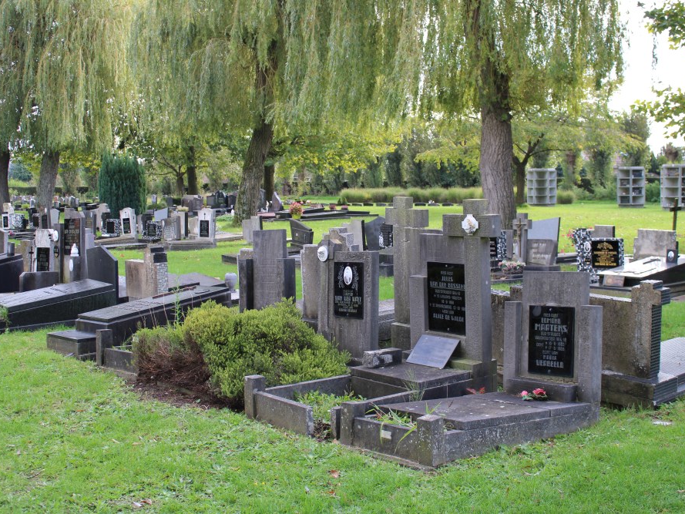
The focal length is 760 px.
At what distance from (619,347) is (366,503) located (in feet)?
11.4

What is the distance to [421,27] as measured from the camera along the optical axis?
15763 mm

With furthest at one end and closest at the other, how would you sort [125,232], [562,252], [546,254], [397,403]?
[125,232], [562,252], [546,254], [397,403]

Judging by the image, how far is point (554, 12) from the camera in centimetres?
1591

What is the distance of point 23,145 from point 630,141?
98.8 feet

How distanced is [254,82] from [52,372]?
50.5 feet

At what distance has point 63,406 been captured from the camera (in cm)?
696

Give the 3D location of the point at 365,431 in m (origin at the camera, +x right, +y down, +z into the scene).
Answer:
(0.17, 1.32, 5.69)

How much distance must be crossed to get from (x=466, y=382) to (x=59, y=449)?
355 centimetres

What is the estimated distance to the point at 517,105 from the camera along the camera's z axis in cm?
1772

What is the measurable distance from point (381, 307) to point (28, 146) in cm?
2270

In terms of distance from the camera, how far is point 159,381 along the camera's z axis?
7675 millimetres

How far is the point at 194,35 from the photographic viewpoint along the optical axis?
21410mm

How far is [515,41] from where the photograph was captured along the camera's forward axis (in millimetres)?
15802

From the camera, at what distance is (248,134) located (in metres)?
30.2

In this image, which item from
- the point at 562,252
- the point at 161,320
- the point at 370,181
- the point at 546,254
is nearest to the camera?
the point at 161,320

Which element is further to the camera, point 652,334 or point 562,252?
point 562,252

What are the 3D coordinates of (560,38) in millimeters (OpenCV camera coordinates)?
(4574, -4574, 15799)

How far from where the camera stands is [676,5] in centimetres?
1612

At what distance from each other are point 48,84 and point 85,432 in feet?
71.0

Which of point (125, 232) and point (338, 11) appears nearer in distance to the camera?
point (338, 11)

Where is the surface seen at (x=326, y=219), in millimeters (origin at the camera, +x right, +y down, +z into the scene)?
(-727, -1699, 34011)

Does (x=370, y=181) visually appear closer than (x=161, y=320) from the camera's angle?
No
